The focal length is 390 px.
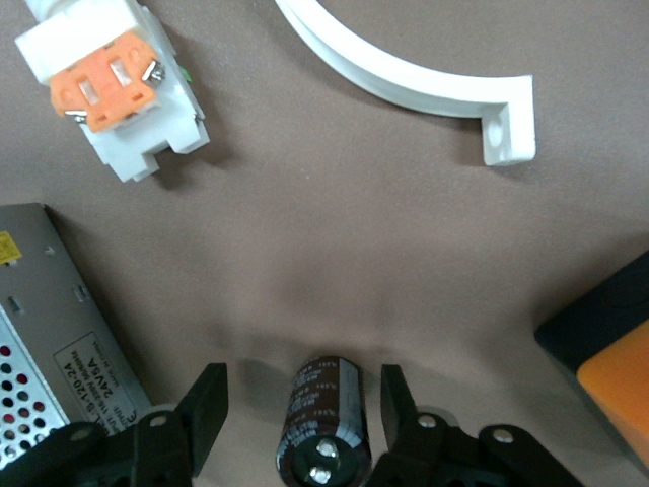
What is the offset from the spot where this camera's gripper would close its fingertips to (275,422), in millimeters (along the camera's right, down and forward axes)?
(-12, 12, 2)

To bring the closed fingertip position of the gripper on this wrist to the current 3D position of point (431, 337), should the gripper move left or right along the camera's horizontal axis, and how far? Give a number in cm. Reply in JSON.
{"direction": "right", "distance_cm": 5.2}

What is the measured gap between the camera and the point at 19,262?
13.2 centimetres

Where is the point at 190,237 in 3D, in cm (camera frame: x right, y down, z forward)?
(-5.4, -0.4, 15.3)

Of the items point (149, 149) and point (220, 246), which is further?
point (220, 246)

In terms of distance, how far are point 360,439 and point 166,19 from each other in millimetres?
155

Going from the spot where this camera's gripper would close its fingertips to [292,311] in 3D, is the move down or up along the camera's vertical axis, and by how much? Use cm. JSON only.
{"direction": "up", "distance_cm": 3.7}

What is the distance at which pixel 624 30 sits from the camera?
135 mm

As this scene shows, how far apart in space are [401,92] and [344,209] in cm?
4.6

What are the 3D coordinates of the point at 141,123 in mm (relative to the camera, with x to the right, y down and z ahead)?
(-58, -39, 123)

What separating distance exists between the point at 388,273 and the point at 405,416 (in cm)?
5.4

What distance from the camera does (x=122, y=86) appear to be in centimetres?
11.6

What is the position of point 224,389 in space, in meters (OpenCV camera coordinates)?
(-0.040, 0.055, 0.153)

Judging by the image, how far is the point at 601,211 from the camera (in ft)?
0.480

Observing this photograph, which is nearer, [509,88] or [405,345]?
[509,88]

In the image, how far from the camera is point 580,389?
160 mm

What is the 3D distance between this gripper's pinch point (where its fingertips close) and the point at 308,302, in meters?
0.041

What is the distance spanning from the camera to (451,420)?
160mm

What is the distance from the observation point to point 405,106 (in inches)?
5.50

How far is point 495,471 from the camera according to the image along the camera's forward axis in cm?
9.7

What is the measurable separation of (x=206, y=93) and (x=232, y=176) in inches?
1.21

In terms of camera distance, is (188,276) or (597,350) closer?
(597,350)

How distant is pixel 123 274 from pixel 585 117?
185mm

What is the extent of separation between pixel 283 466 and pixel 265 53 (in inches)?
5.39

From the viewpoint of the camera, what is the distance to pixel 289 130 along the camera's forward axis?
0.145 m
